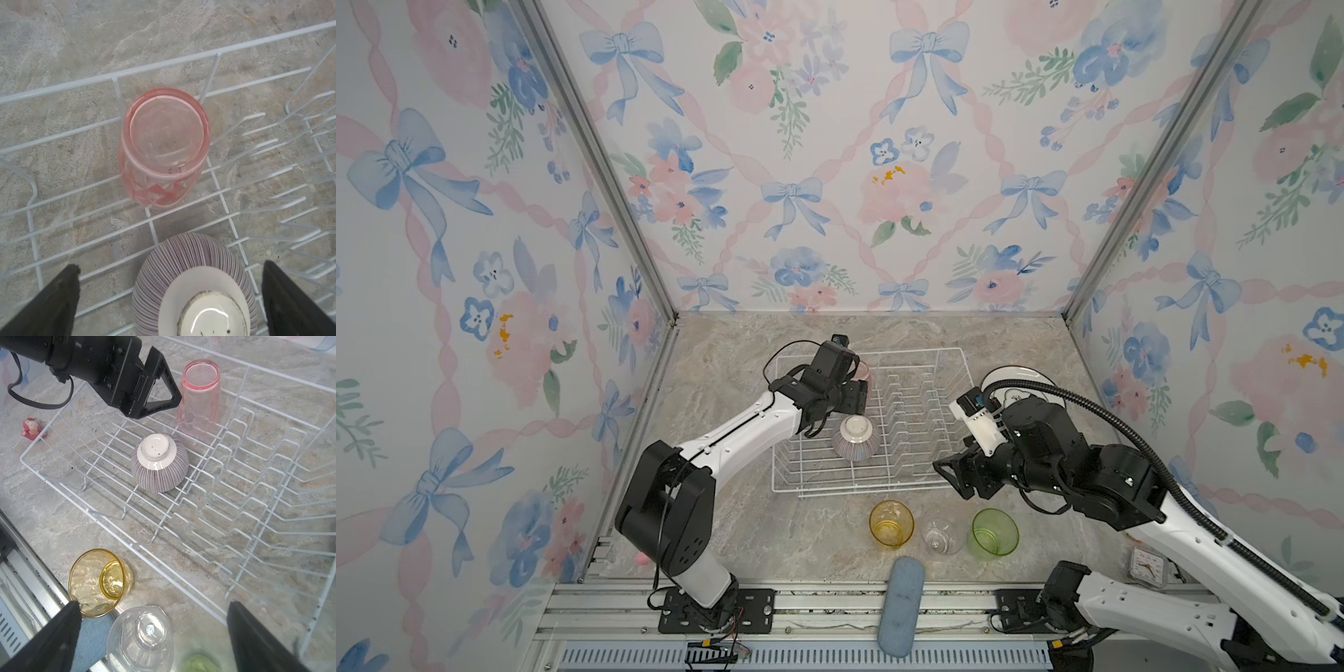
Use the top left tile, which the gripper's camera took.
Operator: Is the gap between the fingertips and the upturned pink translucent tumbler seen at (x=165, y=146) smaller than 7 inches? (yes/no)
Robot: yes
